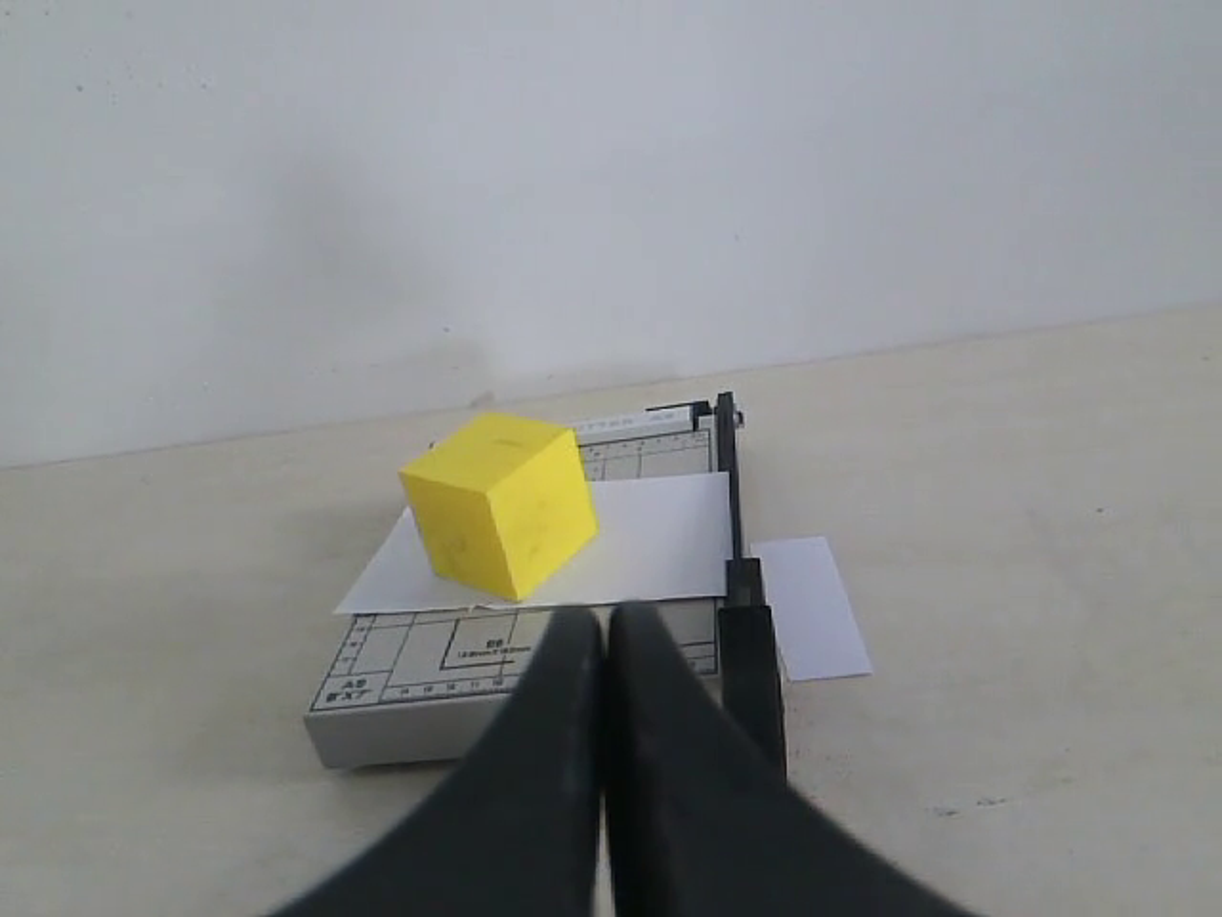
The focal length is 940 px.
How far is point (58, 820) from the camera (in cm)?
42.4
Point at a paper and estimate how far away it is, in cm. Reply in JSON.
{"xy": [659, 545], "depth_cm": 45.4}
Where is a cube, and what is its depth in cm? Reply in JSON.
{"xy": [499, 495], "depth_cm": 41.3}
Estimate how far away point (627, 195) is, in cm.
65.1
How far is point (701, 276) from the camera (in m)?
0.674
